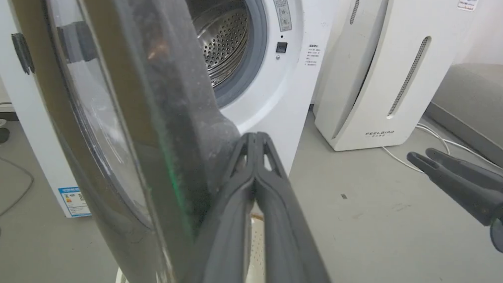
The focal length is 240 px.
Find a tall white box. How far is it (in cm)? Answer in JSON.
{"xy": [391, 51], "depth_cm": 75.8}
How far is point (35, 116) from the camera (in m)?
0.437
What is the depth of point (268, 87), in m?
0.546
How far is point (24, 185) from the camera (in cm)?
69.7
